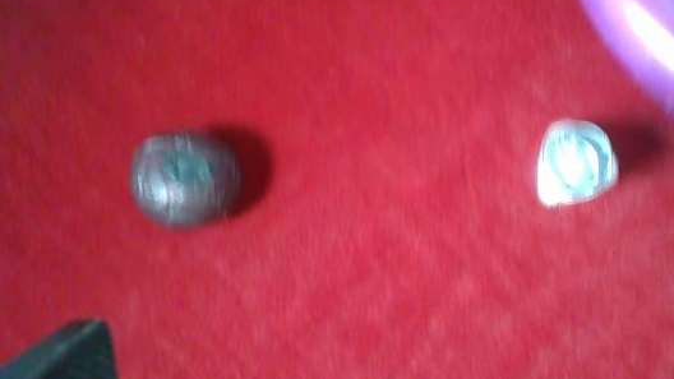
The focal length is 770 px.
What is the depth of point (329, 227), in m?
0.453
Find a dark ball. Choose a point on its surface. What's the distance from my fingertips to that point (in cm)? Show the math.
Where the fingertips would meet: at (436, 365), depth ≈ 12.4 cm
Dark ball: at (185, 175), depth ≈ 41.2 cm
Forward = object depth - fingertip depth = 41.2 - 12.4 = 28.8 cm
Right of the fingertips ≈ -12.5 cm
Down from the fingertips ≈ -3.1 cm
Straight-line distance = √(forward² + right² + down²) = √(28.8² + (-12.5)² + (-3.1)²) = 31.5 cm
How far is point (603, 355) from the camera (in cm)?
42.8
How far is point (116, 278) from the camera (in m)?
0.468
